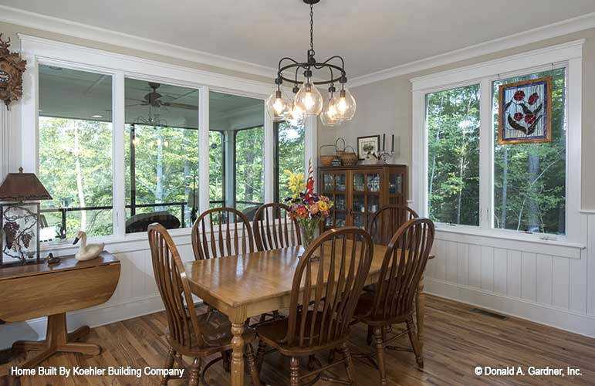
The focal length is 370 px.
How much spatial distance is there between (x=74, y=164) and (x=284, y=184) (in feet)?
7.66

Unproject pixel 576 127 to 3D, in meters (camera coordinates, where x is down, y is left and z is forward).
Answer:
(-0.55, -2.37, 3.12)

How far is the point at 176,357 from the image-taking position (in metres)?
2.06

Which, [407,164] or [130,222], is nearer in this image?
[130,222]

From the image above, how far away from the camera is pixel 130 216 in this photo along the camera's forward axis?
354 cm

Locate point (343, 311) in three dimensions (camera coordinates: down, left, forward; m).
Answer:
(0.63, -0.25, 1.97)

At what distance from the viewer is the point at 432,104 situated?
13.7 feet

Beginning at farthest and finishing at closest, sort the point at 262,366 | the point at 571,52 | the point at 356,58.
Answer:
the point at 356,58 → the point at 571,52 → the point at 262,366

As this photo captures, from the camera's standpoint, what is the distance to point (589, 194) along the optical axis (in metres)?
3.08

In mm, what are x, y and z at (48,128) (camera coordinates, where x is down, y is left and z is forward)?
(-548, 2119, 3129)

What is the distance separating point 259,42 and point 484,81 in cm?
227

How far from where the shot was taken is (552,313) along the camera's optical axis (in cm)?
324

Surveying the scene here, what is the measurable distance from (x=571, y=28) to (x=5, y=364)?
5112 millimetres

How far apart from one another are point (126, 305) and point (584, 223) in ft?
13.5

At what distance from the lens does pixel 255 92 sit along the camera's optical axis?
4.37 meters

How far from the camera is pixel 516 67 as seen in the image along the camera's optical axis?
3.46m

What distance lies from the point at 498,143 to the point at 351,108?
190 centimetres

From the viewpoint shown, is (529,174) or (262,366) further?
(529,174)

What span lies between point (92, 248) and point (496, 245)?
365 cm

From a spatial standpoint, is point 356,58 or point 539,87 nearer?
point 539,87

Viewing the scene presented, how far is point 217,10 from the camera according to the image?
2816 mm

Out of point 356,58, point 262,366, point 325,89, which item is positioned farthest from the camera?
point 325,89

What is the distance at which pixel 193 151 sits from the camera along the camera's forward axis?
3.95 m
